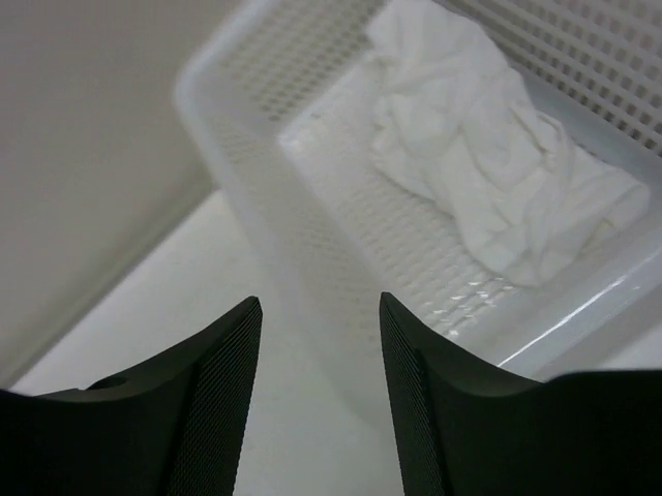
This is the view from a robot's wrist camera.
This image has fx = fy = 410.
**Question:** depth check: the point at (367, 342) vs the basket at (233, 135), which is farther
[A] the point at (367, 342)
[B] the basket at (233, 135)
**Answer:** [B]

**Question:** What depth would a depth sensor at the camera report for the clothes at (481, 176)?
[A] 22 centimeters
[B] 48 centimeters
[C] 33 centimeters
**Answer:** [C]

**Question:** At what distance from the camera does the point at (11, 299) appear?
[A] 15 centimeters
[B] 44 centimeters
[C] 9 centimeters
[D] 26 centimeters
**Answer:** [B]

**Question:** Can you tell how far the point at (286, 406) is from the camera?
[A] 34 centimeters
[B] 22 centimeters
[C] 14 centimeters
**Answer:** [A]

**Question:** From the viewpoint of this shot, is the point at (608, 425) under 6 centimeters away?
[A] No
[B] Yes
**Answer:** [B]

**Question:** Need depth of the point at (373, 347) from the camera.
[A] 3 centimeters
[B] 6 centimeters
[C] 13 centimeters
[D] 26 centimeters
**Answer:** [D]

